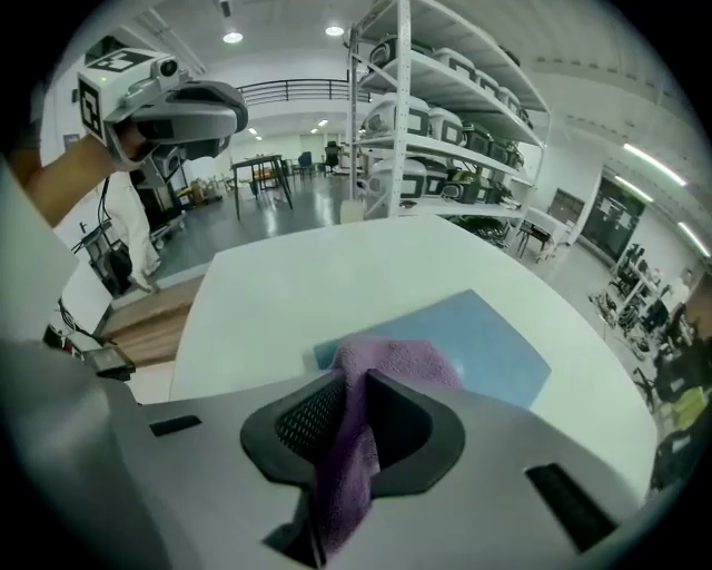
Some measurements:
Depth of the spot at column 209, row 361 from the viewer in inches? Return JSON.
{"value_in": 5.5}
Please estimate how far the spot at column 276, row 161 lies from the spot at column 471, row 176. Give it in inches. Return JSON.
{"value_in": 93.0}
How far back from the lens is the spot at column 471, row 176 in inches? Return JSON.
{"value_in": 39.1}
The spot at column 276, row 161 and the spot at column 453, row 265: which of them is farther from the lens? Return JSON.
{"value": "spot at column 276, row 161"}
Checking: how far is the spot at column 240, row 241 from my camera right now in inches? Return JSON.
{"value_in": 67.0}
